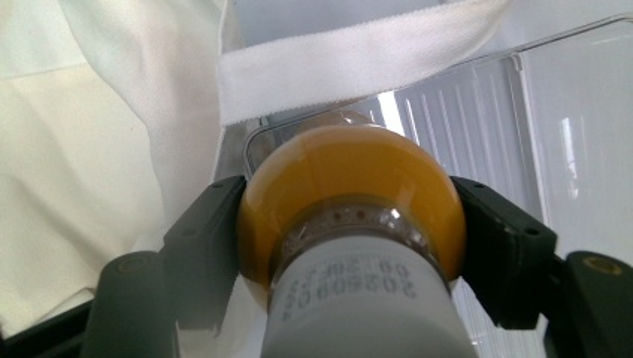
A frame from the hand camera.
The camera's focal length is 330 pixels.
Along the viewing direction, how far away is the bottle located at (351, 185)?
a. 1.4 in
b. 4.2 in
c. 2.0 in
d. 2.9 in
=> d
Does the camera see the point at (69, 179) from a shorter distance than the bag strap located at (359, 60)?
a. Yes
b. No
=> b
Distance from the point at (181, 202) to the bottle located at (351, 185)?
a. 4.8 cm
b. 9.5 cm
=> b
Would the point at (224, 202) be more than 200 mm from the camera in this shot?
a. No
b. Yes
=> a
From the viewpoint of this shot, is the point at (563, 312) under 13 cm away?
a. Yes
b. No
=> a
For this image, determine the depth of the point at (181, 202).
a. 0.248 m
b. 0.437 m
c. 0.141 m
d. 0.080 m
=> c
